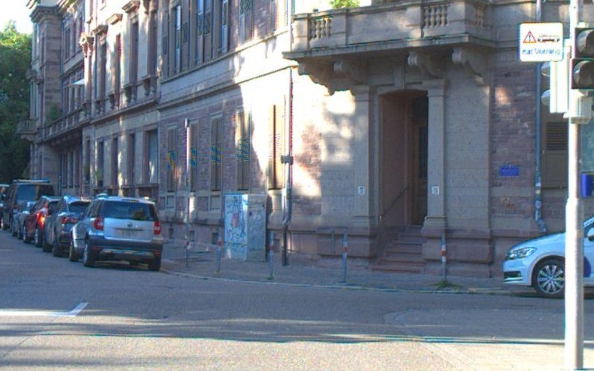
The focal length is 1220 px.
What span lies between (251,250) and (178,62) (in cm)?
1141

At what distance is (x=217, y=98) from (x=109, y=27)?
16.7 m

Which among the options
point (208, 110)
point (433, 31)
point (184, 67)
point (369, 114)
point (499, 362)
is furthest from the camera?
point (184, 67)

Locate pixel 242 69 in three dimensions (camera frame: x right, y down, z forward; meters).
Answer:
(-1.52, -3.04, 33.42)

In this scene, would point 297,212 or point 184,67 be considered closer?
point 297,212

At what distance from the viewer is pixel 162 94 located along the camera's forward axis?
42567 mm

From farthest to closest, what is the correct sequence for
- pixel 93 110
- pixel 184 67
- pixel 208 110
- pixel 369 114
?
pixel 93 110
pixel 184 67
pixel 208 110
pixel 369 114

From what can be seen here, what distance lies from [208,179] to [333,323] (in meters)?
21.6

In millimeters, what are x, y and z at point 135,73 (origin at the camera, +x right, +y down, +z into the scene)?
(-6437, -4249, 47975)

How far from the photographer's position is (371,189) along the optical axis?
27.6 meters

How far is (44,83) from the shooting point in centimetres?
7520

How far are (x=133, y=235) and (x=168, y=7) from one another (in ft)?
51.1

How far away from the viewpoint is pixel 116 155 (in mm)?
51180

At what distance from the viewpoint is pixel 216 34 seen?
36368 mm

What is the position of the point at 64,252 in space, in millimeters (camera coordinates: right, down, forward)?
(-6327, 1748, 32803)

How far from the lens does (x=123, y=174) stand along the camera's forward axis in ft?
160

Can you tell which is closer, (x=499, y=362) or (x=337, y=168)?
(x=499, y=362)

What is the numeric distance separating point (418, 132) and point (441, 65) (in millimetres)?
2580

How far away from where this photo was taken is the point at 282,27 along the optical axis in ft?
98.6

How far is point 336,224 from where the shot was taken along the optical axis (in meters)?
28.2

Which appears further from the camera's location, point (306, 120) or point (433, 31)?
point (306, 120)

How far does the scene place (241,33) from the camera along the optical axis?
33.6 m

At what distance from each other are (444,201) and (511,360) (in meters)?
14.5
